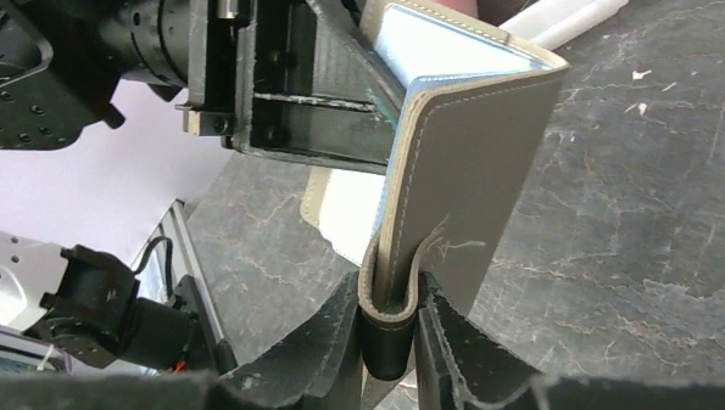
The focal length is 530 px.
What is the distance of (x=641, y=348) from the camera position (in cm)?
23.0

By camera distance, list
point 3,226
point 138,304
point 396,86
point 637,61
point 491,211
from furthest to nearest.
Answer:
point 3,226 > point 138,304 > point 637,61 > point 396,86 > point 491,211

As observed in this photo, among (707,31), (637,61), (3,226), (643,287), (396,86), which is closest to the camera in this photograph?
(396,86)

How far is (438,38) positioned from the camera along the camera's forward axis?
0.18 metres

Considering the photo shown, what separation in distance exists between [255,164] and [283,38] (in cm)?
45.3

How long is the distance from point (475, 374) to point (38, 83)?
26.5 cm

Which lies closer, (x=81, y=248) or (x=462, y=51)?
(x=462, y=51)

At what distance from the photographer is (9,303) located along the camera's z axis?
423 mm

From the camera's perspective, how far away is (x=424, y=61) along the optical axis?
7.35 inches

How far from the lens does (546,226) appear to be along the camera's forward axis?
29.9cm

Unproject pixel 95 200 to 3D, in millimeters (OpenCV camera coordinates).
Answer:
(-377, -6, 769)

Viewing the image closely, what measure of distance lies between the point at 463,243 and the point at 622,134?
0.18 metres

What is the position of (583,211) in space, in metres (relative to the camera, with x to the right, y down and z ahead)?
(0.123, 0.003, 0.286)

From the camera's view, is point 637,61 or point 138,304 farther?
point 138,304

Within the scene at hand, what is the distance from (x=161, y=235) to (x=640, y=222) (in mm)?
676

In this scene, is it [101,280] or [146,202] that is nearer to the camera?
[101,280]

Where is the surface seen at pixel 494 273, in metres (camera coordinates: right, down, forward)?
(0.079, 0.041, 0.311)

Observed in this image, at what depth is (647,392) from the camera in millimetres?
32

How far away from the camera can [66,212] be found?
0.76 m

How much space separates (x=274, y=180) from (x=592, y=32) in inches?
14.40

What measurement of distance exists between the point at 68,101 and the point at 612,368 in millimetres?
291

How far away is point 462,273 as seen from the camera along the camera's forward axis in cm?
16.7

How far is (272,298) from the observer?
483 mm
